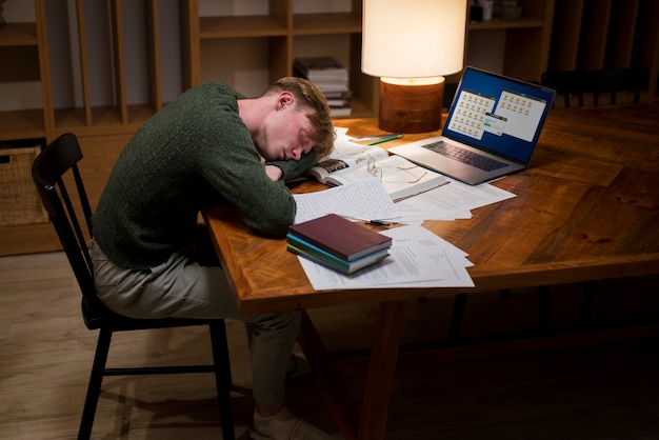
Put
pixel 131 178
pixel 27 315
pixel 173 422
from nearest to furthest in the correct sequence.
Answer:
pixel 131 178 < pixel 173 422 < pixel 27 315

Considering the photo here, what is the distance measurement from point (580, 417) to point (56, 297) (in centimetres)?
205

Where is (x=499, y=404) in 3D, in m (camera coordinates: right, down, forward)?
(0.56, 0.61, 2.76)

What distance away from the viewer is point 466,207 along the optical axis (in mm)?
2244

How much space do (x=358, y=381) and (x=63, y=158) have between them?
1.23m

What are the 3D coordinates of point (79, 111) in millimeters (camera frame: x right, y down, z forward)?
(-1187, -517, 3990)

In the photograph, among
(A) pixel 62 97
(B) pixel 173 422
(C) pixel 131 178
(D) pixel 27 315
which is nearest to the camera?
(C) pixel 131 178

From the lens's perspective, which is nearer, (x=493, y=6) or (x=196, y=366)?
(x=196, y=366)

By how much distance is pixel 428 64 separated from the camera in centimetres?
277

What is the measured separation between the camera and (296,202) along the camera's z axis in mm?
2193

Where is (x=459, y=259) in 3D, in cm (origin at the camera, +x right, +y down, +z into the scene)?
(30, 9, 192)

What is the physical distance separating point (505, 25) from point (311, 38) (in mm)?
981

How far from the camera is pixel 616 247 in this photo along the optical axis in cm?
200

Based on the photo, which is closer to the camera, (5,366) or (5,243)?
(5,366)

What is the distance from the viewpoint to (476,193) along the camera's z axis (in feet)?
7.76

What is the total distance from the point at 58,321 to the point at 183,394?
73 cm

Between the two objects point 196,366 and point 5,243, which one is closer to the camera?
point 196,366

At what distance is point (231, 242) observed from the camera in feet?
6.56

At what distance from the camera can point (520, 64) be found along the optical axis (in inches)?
176

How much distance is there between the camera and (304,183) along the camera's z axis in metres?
2.42

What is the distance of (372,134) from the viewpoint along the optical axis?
293 centimetres

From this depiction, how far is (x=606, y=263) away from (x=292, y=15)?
231 centimetres

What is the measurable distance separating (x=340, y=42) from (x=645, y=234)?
2.57 m
